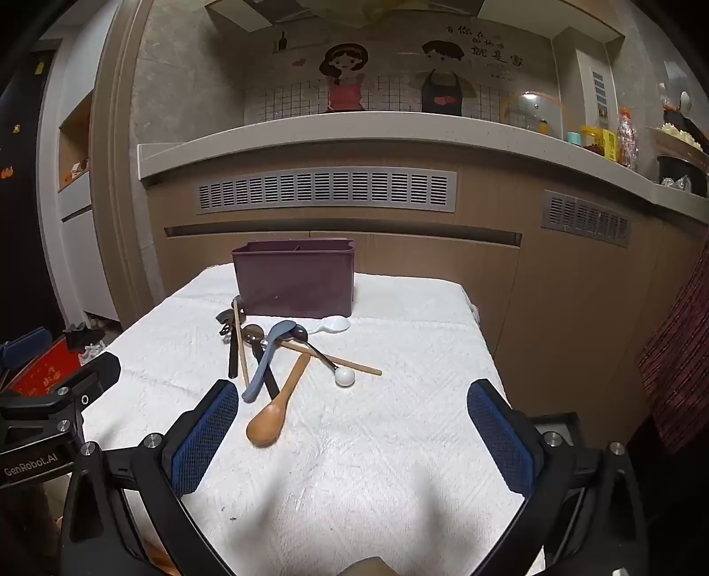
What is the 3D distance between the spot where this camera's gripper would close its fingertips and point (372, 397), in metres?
0.16

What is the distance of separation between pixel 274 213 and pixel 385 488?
533 millimetres

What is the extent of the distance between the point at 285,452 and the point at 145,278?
701mm

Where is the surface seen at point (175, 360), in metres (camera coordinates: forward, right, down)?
(0.310, -0.243, 0.082)

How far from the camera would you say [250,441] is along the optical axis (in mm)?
215

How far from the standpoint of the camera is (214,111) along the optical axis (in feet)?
2.46

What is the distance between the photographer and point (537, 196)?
425 millimetres

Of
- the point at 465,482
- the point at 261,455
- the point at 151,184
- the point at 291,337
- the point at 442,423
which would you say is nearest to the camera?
the point at 465,482

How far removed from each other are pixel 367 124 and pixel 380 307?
0.33 m

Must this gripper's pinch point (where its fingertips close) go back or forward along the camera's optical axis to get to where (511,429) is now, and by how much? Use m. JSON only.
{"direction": "back", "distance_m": 0.060}

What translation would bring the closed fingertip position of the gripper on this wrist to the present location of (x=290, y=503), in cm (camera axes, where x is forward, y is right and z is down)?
(3.4, -4.9, 12.0)

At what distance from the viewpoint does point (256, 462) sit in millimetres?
195

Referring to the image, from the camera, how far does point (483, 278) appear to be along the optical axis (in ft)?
1.71

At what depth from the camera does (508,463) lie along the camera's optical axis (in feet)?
0.21

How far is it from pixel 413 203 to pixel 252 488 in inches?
19.73

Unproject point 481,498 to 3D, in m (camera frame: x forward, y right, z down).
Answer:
(0.158, 0.102, 0.158)

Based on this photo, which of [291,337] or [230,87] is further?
[230,87]

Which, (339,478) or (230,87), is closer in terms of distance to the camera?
(339,478)

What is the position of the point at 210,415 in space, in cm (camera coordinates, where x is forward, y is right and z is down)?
(7.9, -5.0, 4.0)

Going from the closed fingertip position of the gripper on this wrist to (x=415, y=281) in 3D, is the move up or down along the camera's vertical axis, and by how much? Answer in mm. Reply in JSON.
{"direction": "up", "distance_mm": 74}

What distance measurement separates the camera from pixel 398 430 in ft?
0.76

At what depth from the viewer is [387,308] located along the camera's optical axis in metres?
0.44

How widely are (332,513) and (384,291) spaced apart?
0.39 m

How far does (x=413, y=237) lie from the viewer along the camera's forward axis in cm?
51.9

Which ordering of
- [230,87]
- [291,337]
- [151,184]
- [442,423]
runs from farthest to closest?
[230,87] > [151,184] > [291,337] > [442,423]

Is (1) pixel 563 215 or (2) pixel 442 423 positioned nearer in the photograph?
(2) pixel 442 423

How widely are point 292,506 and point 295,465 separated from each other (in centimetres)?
4.0
